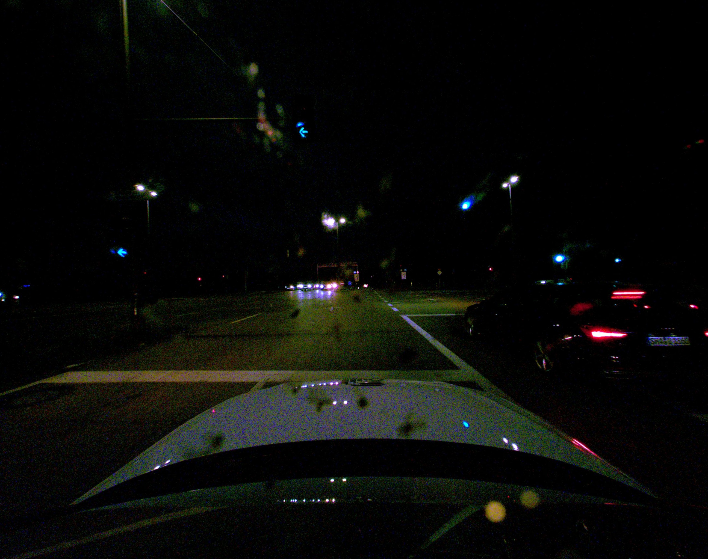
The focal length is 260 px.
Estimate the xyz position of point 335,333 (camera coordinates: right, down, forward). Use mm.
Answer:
(-698, 1637, 7879)

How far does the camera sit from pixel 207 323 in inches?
410

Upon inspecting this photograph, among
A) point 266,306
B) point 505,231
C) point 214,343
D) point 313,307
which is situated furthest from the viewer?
point 505,231

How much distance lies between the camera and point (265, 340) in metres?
7.13

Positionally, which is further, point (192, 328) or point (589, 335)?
point (192, 328)

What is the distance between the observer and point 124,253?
23.7ft

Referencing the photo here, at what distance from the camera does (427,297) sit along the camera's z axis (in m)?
23.7

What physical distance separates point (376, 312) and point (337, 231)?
30811 mm

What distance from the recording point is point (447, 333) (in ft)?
24.8

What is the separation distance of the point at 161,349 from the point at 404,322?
7.26 metres

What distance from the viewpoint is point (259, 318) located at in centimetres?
1159

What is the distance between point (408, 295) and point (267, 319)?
17907 mm

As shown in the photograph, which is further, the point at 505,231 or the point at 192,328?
the point at 505,231

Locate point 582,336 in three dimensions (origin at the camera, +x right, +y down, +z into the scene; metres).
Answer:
(2.99, 0.77, 3.55)

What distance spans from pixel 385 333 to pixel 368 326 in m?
1.29

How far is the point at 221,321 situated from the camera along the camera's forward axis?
10.8 metres

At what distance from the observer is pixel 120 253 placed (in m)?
7.17

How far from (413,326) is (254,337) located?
492 centimetres

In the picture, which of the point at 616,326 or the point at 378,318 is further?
the point at 378,318

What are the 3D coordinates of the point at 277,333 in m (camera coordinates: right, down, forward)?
(-2.50, 1.67, 8.13)

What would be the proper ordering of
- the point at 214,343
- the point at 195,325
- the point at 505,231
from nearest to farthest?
1. the point at 214,343
2. the point at 195,325
3. the point at 505,231

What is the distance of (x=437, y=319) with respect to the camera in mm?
10202

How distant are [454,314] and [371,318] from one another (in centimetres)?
365
